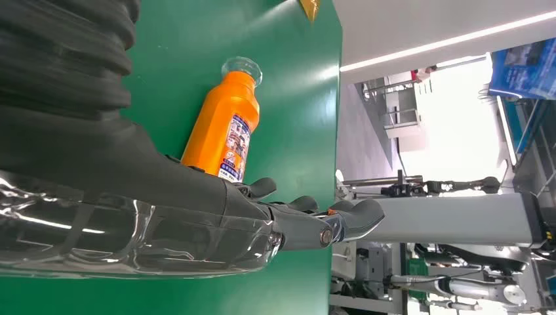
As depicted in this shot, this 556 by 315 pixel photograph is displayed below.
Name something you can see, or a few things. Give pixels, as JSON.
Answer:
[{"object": "bottle", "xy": [223, 128]}]

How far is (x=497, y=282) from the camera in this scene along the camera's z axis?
860mm
